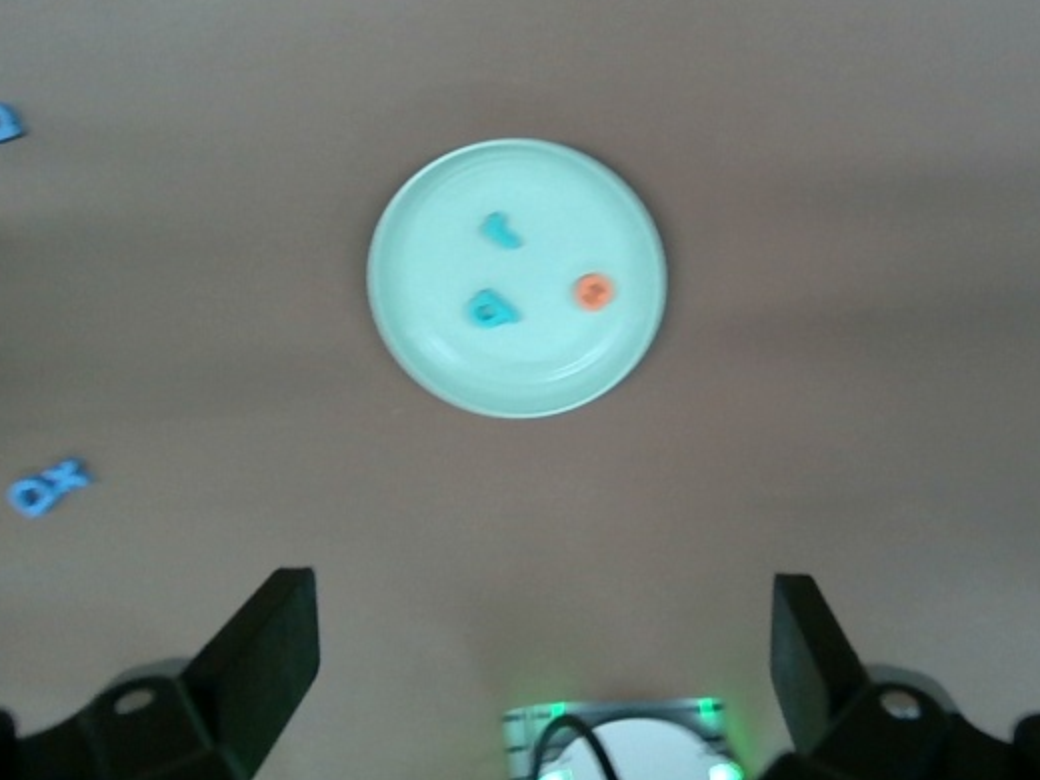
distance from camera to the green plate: 21.3 inches
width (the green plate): 7.9 inches
